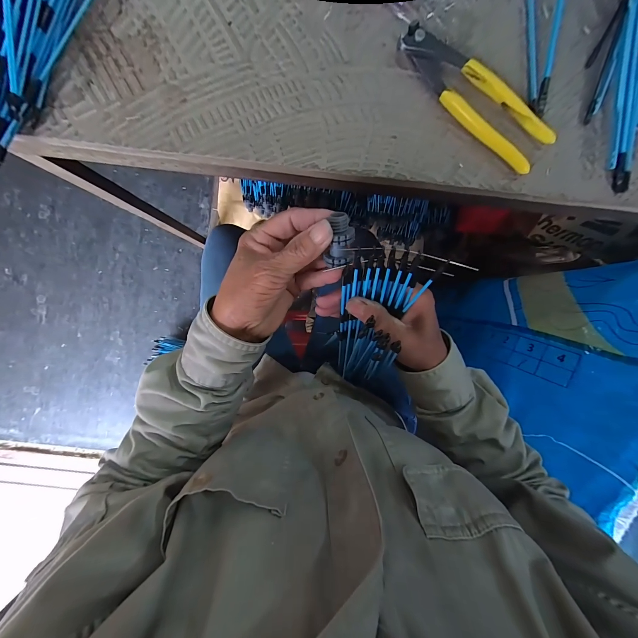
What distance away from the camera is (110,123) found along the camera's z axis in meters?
0.26

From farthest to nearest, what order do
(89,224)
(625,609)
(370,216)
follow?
(89,224) → (370,216) → (625,609)

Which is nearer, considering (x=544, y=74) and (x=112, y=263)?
(x=544, y=74)

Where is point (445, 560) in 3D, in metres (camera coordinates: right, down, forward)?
(0.072, 0.137, 0.159)

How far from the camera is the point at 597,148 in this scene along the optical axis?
0.27 metres

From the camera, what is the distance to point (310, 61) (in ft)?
0.86

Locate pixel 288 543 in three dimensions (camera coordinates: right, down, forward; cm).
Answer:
(-1.7, 12.7, 15.8)

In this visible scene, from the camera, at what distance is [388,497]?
199 mm

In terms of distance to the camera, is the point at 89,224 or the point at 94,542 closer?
the point at 94,542

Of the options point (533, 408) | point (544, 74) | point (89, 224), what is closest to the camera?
point (544, 74)

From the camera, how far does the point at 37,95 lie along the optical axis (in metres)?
0.25

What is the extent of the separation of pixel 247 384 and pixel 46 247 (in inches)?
45.84

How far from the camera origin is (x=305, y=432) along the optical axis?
27.5 centimetres

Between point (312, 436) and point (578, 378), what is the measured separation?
1.411 ft

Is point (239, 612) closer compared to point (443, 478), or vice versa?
point (239, 612)

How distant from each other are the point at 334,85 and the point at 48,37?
0.826ft

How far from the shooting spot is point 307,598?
13.3cm

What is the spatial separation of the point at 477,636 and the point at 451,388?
170mm

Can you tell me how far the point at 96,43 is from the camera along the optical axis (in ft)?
0.84

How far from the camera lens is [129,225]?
100.4 centimetres

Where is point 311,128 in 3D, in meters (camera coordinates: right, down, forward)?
(-0.007, -0.180, 0.265)

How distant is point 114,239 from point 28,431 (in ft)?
2.47

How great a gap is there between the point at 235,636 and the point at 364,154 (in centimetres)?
33.8
